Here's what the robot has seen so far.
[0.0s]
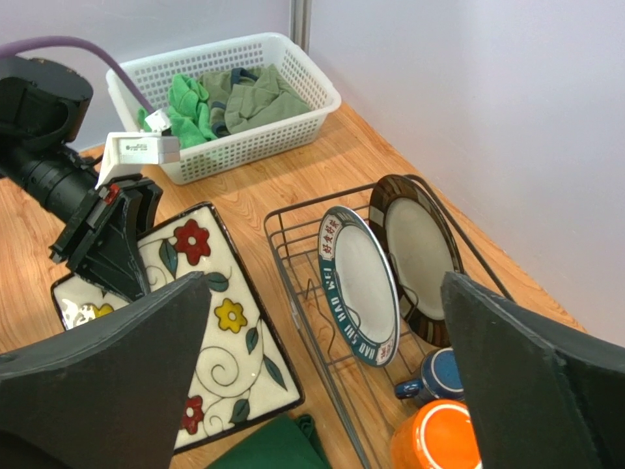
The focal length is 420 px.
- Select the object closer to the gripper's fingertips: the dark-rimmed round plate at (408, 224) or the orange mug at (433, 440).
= orange mug
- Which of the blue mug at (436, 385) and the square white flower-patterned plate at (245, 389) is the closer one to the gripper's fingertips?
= square white flower-patterned plate
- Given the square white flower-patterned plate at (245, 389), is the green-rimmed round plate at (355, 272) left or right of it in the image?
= right
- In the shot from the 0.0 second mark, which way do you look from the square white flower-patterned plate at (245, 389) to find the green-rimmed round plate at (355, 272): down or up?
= up
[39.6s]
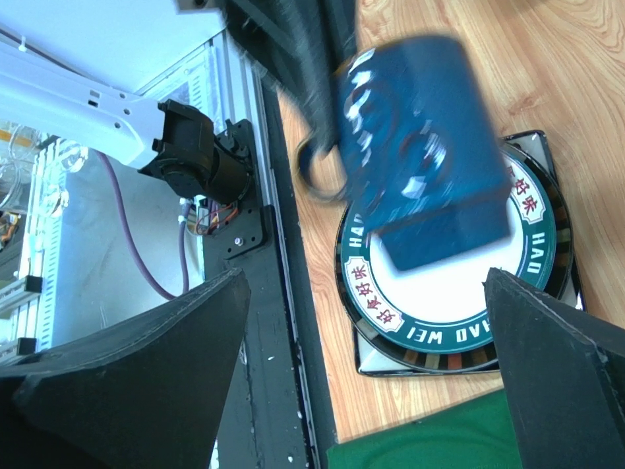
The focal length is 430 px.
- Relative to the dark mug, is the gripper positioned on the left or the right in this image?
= left
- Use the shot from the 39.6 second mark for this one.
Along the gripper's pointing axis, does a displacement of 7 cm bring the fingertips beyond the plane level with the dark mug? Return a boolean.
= true
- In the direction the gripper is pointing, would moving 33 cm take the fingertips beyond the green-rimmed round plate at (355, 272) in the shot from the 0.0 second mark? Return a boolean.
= true
